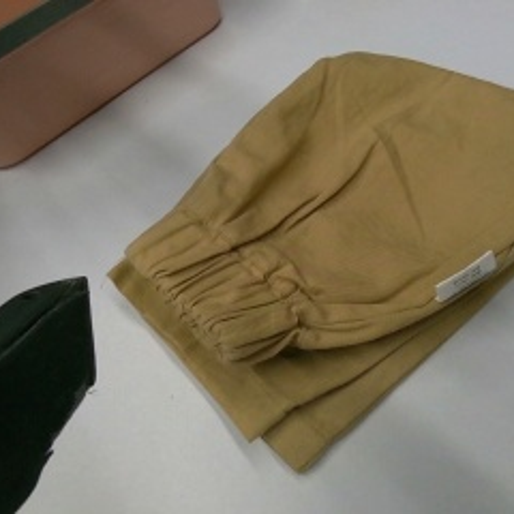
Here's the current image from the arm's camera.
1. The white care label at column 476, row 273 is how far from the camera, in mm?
Roughly 177 millimetres.
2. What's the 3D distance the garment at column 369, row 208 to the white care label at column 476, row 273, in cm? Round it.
~7 centimetres
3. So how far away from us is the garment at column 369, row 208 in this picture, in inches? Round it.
About 9 inches.
